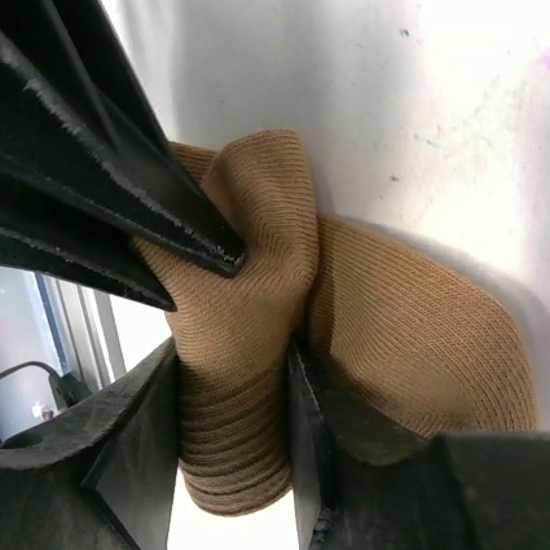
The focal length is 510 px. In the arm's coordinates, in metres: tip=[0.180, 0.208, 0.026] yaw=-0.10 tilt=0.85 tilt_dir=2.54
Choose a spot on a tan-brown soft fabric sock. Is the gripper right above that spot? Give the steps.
Tan-brown soft fabric sock: pixel (426, 344)
Going straight down, the gripper lands at: (277, 323)
Gap right in the image ≈ 0.055 m
Gap up in the image ≈ 0.027 m, ignoring height (the point only appears below the landing spot because of the viewpoint)
Image right, in the arm's axes = (cos(yaw), sin(yaw)) = (cos(-0.10), sin(-0.10)) = (0.995, -0.100)
Image up, in the arm's axes = (-sin(yaw), cos(yaw)) = (0.100, 0.995)
Move = gap right × image right + gap up × image up = 0.055 × (0.995, -0.100) + 0.027 × (0.100, 0.995) = (0.057, 0.021) m
Goal = tip + move = (0.180, 0.208) + (0.057, 0.021) = (0.237, 0.229) m
Length of the move = √(0.057² + 0.021²) = 0.061 m
Lined up (within 0.02 m)? 0.061 ≥ 0.02, so no
